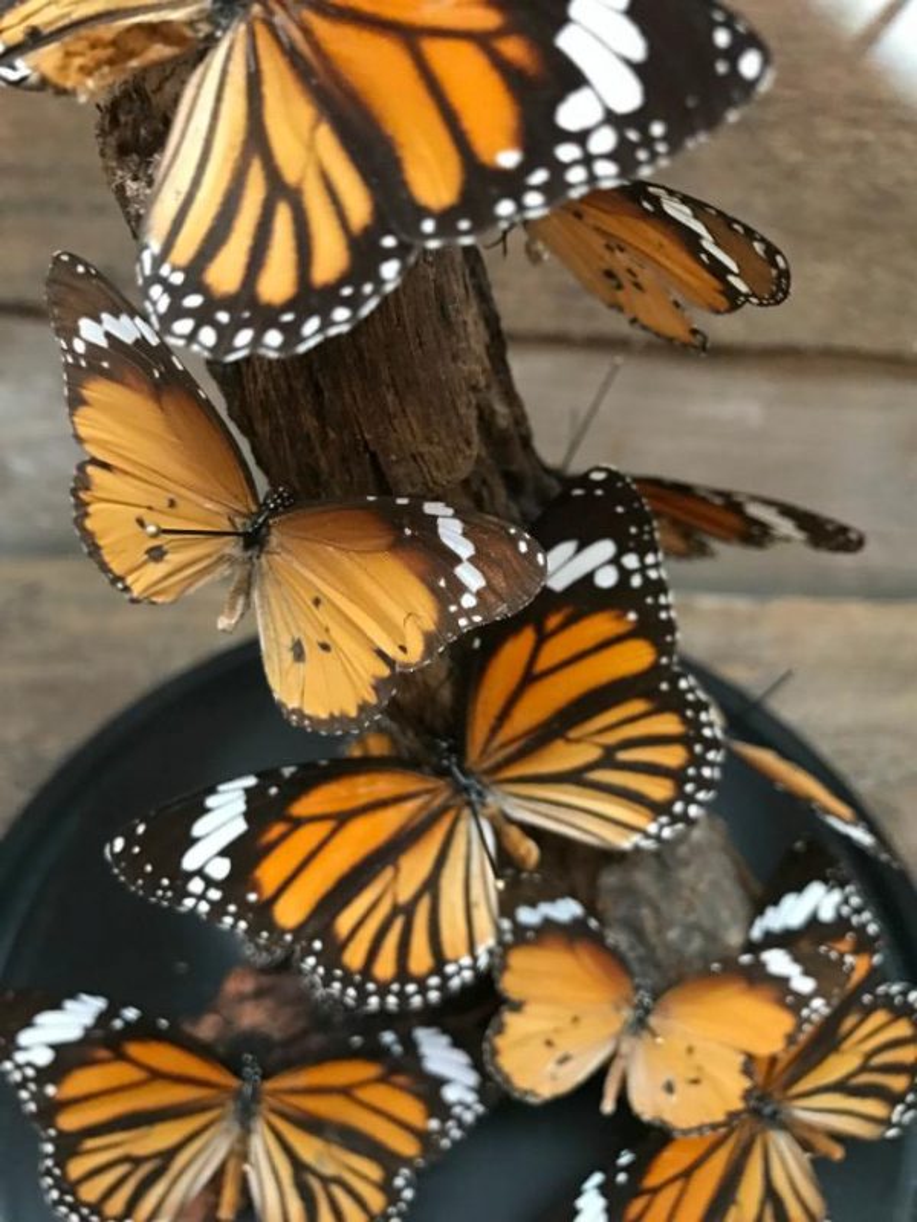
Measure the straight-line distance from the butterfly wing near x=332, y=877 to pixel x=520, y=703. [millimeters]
33 mm
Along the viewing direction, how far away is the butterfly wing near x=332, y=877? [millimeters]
250 mm
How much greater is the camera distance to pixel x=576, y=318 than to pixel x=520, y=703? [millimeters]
124 mm
